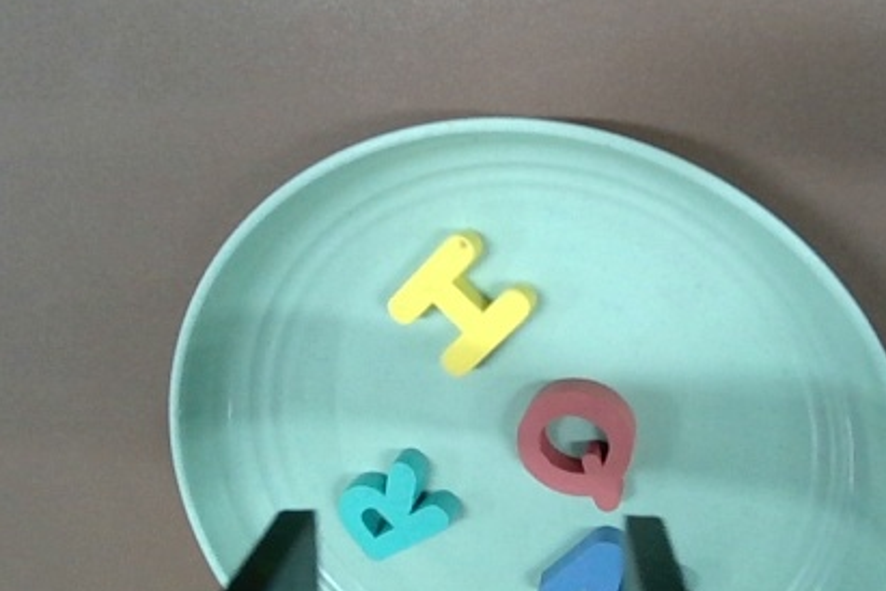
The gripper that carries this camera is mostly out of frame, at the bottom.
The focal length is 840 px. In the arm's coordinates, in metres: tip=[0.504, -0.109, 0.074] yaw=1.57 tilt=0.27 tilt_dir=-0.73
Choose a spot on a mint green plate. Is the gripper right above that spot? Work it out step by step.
Mint green plate: pixel (755, 387)
Going straight down, the gripper lands at: (531, 415)
Error right in the picture: about 0.060 m
Error up in the picture: about 0.011 m
Picture right, in the arm's axes = (cos(yaw), sin(yaw)) = (cos(1.57), sin(1.57)) = (0.001, 1.000)
Picture up, in the arm's axes = (-sin(yaw), cos(yaw)) = (-1.000, 0.001)
Move = error right * picture right + error up * picture up = 0.060 * (0.001, 1.000) + 0.011 * (-1.000, 0.001) = (-0.011, 0.060) m
Goal = tip + move = (0.504, -0.109) + (-0.011, 0.060) = (0.493, -0.049) m
Distance to move = sqrt((-0.011)^2 + 0.060^2) = 0.061 m
Lined up (within 0.02 m)? 0.061 >= 0.02, so no
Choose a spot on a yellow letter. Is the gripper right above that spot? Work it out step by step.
Yellow letter: pixel (460, 303)
Going straight down, the gripper lands at: (531, 415)
Error right in the picture: about -0.019 m
Error up in the picture: about 0.033 m
Picture right, in the arm's axes = (cos(yaw), sin(yaw)) = (cos(1.57), sin(1.57)) = (0.001, 1.000)
Picture up, in the arm's axes = (-sin(yaw), cos(yaw)) = (-1.000, 0.001)
Move = error right * picture right + error up * picture up = -0.019 * (0.001, 1.000) + 0.033 * (-1.000, 0.001) = (-0.033, -0.019) m
Goal = tip + move = (0.504, -0.109) + (-0.033, -0.019) = (0.471, -0.128) m
Distance to move = sqrt((-0.033)^2 + (-0.019)^2) = 0.038 m
Lined up (within 0.02 m)? 0.038 >= 0.02, so no
